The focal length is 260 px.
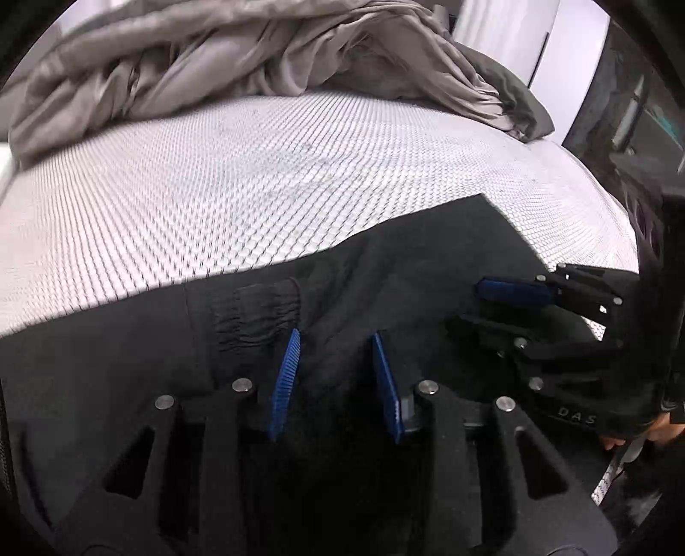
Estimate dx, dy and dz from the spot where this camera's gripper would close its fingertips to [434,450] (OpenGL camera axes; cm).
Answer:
(2.4, -0.8, 7.8)

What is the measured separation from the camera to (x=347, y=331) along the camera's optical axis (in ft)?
0.450

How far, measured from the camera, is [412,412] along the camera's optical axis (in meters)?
0.071

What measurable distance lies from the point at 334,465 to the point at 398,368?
0.059m

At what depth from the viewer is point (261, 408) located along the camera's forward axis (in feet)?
0.232

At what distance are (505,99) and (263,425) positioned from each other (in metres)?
1.019

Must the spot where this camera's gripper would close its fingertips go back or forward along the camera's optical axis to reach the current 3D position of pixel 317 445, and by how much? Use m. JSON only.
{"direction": "back", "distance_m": 0.026}

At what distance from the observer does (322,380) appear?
0.122 meters

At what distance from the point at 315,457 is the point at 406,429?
0.199 ft

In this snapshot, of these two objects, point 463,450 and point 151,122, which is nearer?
point 463,450

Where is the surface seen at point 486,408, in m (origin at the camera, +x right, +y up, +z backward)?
(0.047, -0.041, -0.066)

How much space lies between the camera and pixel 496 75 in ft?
1.835

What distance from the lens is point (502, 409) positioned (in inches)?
2.42

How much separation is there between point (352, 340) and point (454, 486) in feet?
0.312

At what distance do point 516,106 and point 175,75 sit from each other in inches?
37.80

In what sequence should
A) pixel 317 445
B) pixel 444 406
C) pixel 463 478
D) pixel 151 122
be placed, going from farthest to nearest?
pixel 151 122 → pixel 317 445 → pixel 444 406 → pixel 463 478

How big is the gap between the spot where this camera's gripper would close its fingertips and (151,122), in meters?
0.438

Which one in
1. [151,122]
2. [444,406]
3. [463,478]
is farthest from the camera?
[151,122]

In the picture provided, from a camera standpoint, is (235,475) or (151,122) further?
(151,122)

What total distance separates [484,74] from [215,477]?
3.311 feet

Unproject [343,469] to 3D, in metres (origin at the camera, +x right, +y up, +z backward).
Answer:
(0.003, -0.089, -0.099)

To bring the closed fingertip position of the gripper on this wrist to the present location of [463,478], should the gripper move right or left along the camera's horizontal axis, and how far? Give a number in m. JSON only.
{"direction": "right", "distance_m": 0.030}

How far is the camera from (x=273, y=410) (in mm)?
71

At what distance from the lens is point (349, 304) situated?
147 millimetres

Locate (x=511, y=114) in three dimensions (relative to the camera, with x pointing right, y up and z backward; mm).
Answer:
(593, 551, -628)

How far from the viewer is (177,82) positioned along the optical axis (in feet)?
0.861

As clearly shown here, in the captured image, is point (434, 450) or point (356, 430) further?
point (356, 430)
